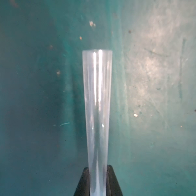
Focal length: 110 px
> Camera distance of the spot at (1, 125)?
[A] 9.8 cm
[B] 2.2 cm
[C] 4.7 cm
[A] 9.8 cm
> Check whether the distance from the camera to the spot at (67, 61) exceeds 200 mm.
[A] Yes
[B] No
[B] No
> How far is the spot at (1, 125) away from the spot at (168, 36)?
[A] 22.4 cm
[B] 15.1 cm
[B] 15.1 cm
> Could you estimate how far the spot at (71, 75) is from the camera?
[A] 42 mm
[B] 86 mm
[B] 86 mm
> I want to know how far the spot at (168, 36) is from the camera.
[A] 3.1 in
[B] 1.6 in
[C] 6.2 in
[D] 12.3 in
[A] 3.1 in
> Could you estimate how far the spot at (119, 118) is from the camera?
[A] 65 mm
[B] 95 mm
[B] 95 mm
